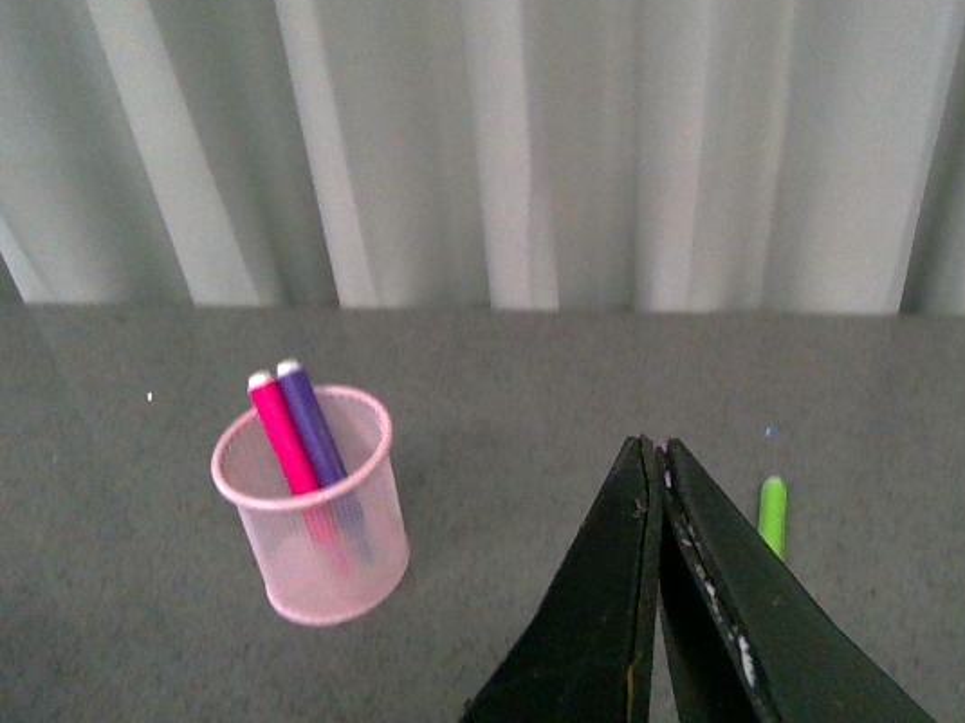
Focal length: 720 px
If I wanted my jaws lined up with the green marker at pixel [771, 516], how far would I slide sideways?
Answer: Right 10.7 cm
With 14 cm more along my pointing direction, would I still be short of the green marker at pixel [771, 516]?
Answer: Yes
